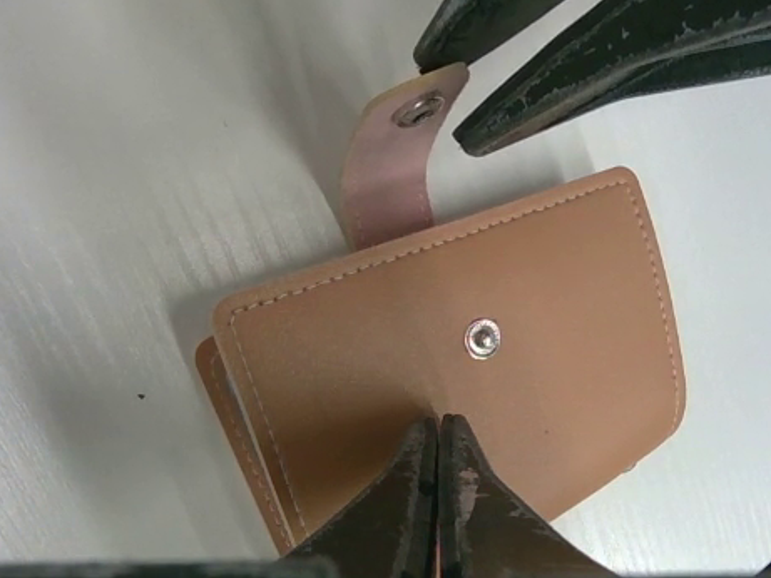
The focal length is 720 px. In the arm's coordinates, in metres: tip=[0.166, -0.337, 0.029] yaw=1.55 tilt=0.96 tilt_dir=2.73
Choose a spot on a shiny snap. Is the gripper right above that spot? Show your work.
Shiny snap: pixel (482, 333)
Spot straight below the gripper: (393, 420)
Gap right in the picture ≈ 0.012 m
Gap up in the picture ≈ 0.020 m
Picture right, in the arm's axes = (cos(yaw), sin(yaw)) = (cos(1.55), sin(1.55)) = (0.021, 1.000)
Picture up, in the arm's axes = (-sin(yaw), cos(yaw)) = (-1.000, 0.021)
Move = gap right * picture right + gap up * picture up = 0.012 * (0.021, 1.000) + 0.020 * (-1.000, 0.021) = (-0.020, 0.012) m
Goal = tip + move = (0.166, -0.337) + (-0.020, 0.012) = (0.146, -0.325) m
Distance to move = sqrt((-0.020)^2 + 0.012^2) = 0.023 m
Lined up (within 0.02 m)? 0.023 >= 0.02, so no
